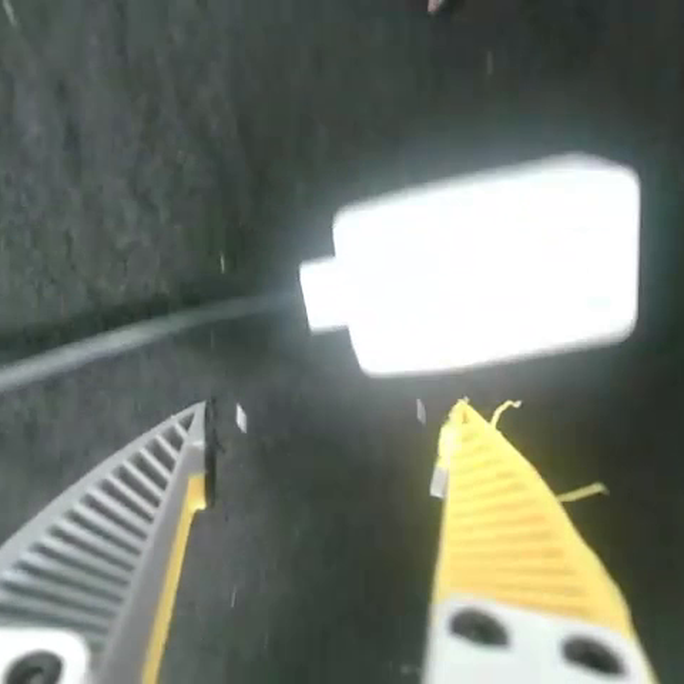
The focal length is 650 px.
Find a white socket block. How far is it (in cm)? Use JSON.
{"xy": [492, 262], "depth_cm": 11.7}
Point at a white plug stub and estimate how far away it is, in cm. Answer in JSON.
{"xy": [325, 292], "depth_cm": 13.0}
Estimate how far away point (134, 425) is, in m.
0.148
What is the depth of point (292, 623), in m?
0.168
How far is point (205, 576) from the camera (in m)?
0.163
